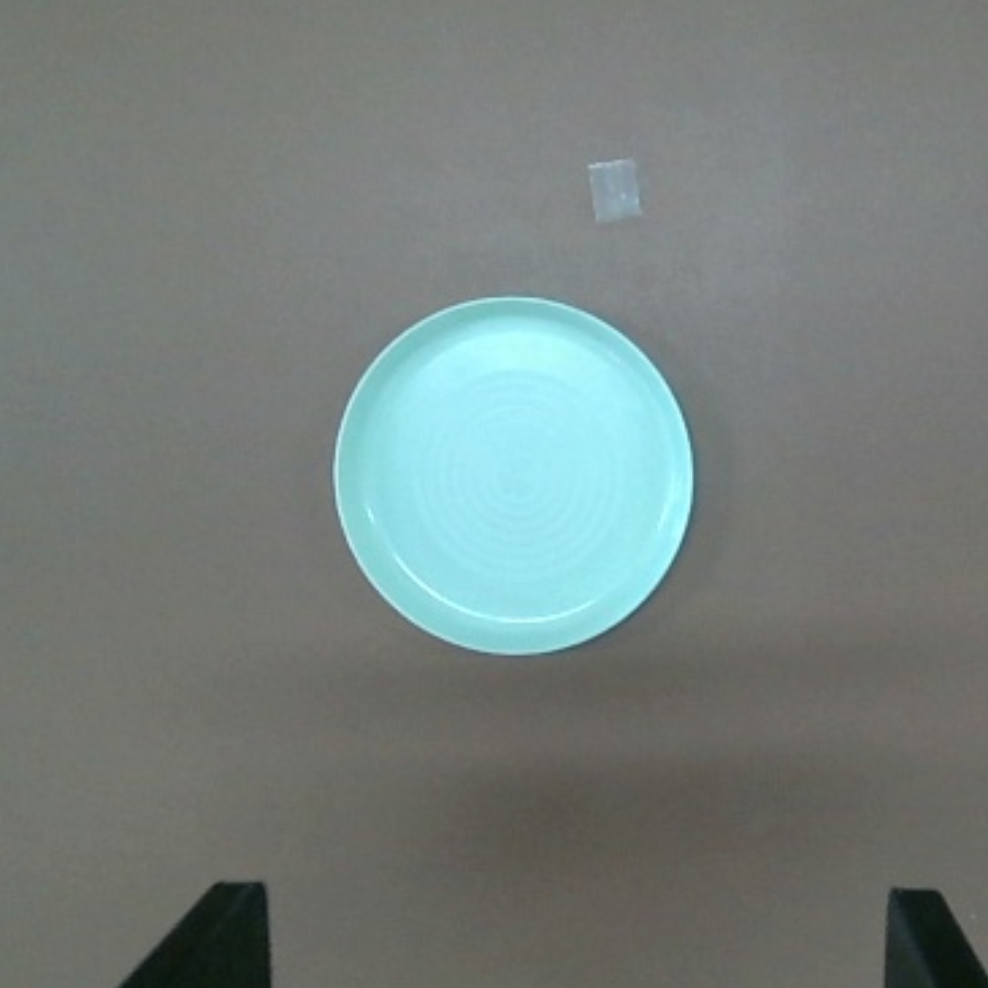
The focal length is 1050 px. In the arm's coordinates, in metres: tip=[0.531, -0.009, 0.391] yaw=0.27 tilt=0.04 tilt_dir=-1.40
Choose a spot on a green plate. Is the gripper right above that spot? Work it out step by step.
Green plate: pixel (515, 450)
Where the gripper would land: (631, 542)
Offset right in the image ≈ -0.059 m
Offset up in the image ≈ 0.050 m
Image right, in the arm's axes = (cos(yaw), sin(yaw)) = (cos(0.27), sin(0.27)) = (0.964, 0.267)
Image up, in the arm's axes = (-sin(yaw), cos(yaw)) = (-0.267, 0.964)
Move = offset right × image right + offset up × image up = -0.059 × (0.964, 0.267) + 0.050 × (-0.267, 0.964) = (-0.070, 0.032) m
Goal = tip + move = (0.531, -0.009) + (-0.070, 0.032) = (0.461, 0.023) m
Distance to move = √((-0.070)² + 0.032²) = 0.077 m
Lined up (within 0.02 m)? 0.077 ≥ 0.02, so no
